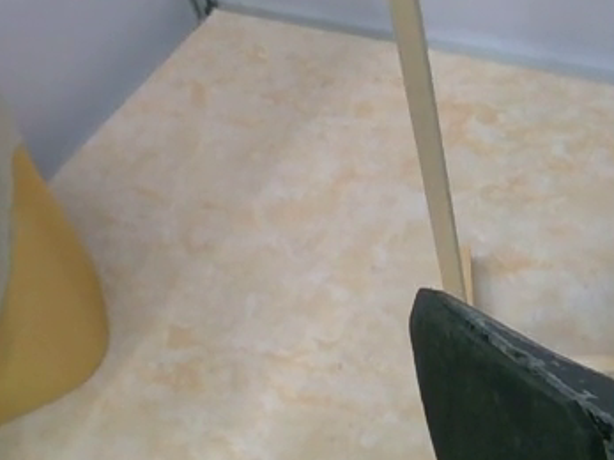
I'd like the distance from the camera to the spot at pixel 183,105. Answer in centimeters. Return JSON.
Answer: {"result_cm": 99.3}
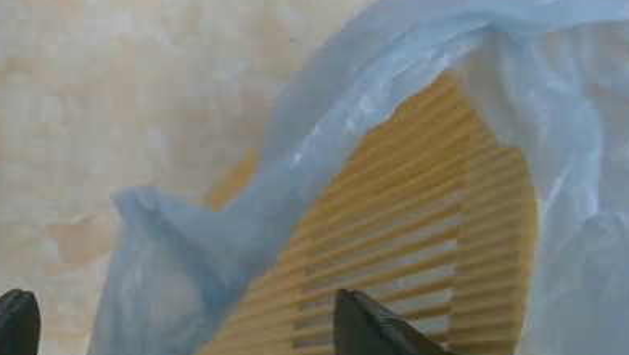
I'd like the distance from the camera to the spot at pixel 74,341. Answer in centimeters. Return JSON.
Answer: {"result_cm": 36.1}
